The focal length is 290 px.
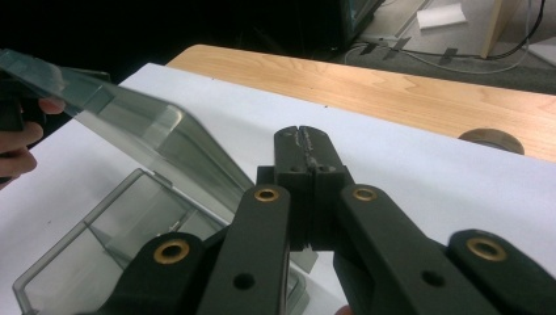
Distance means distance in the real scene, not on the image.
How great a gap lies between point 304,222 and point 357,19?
177.9 cm

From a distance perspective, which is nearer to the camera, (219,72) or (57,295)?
(57,295)

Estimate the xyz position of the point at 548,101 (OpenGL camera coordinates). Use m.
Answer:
(0.252, 0.052, -0.264)

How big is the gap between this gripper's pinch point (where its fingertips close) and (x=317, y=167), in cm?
2.8

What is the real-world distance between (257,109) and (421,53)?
142.1 cm

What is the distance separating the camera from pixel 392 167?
0.241m

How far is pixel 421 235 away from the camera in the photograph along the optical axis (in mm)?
60

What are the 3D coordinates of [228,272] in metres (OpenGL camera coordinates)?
(-0.009, -0.021, -0.051)

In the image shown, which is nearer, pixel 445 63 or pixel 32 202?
pixel 32 202

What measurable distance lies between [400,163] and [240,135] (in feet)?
0.561

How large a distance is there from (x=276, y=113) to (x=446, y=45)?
4.892 ft

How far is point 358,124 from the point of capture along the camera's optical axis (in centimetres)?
28.5

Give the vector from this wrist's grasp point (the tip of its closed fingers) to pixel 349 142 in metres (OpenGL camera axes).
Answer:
(0.060, 0.021, -0.160)

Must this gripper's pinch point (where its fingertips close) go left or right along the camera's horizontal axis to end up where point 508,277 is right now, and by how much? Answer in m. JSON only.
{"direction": "right", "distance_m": 0.033}

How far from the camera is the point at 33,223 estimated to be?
0.331 meters

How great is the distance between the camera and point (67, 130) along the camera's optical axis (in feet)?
1.520

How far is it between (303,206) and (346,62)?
1649 millimetres

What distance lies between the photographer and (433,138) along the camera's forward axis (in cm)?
24.8

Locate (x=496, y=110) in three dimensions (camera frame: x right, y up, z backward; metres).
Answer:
(0.211, 0.045, -0.273)

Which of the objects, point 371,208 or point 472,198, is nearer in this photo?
point 371,208

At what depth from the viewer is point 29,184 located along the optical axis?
1.277 feet

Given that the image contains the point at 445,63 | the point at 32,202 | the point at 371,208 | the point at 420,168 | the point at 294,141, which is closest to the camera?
the point at 371,208

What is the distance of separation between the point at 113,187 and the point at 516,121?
0.424 meters

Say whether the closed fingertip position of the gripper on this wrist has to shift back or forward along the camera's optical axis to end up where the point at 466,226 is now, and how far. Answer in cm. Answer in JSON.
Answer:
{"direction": "forward", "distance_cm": 8.2}

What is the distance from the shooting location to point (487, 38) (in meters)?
1.249

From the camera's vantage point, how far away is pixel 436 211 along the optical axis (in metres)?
0.206

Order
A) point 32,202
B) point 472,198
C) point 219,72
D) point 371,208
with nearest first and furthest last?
point 371,208 → point 472,198 → point 32,202 → point 219,72
